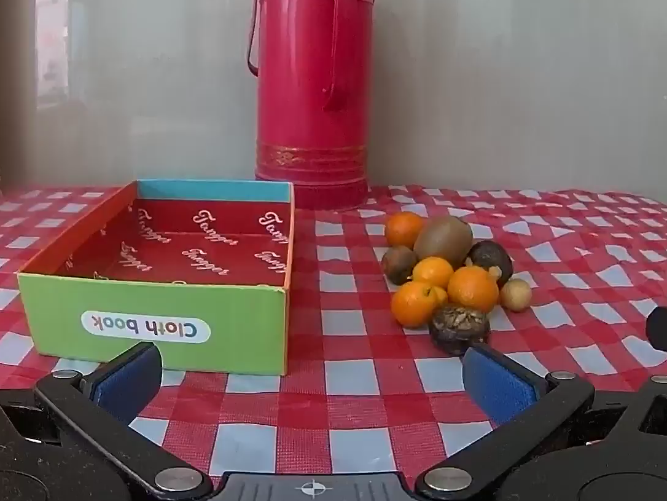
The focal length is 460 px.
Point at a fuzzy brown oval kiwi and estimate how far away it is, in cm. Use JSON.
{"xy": [443, 237], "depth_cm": 36.0}
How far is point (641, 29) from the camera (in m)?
0.610
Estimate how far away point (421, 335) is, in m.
0.298
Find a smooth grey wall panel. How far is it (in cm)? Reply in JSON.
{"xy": [560, 58], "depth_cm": 63.5}
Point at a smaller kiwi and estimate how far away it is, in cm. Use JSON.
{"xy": [399, 265], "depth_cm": 36.4}
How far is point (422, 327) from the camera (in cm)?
30.8
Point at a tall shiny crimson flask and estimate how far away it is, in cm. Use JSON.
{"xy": [310, 70], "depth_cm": 49.5}
